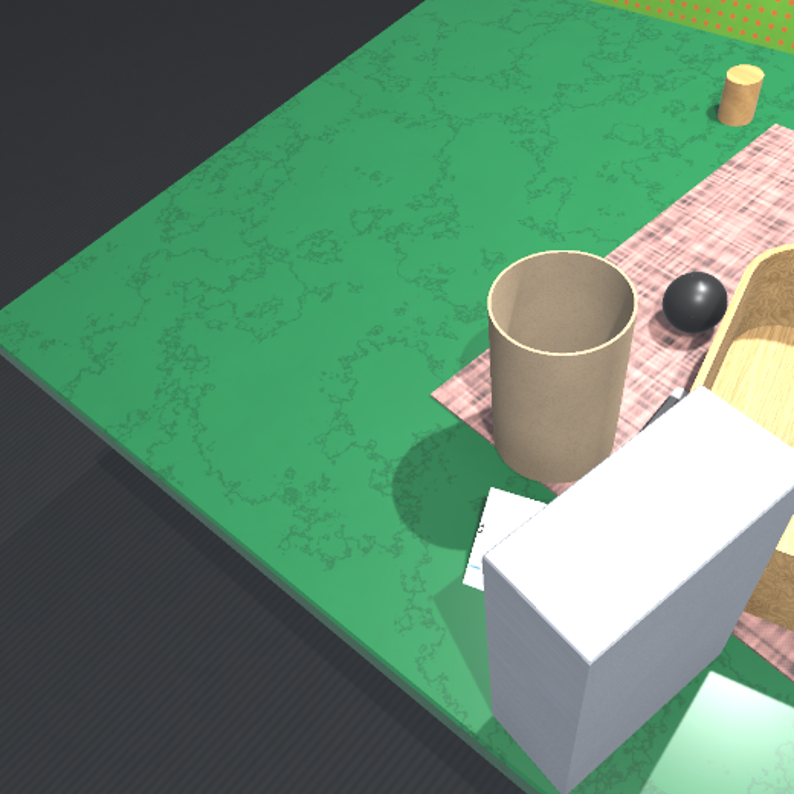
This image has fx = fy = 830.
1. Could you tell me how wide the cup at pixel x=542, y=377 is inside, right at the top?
roughly 0.077 m
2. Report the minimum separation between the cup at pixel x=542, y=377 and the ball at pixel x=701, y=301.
roughly 0.077 m
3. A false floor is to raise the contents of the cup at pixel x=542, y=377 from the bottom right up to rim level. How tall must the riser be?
roughly 0.118 m
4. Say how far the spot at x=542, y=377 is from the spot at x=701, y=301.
roughly 0.177 m
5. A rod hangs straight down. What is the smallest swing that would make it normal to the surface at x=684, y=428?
roughly 0 degrees
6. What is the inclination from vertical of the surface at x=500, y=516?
roughly 58 degrees
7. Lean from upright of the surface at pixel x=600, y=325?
roughly 0 degrees
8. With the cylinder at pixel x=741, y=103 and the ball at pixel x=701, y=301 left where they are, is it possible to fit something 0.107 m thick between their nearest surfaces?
yes
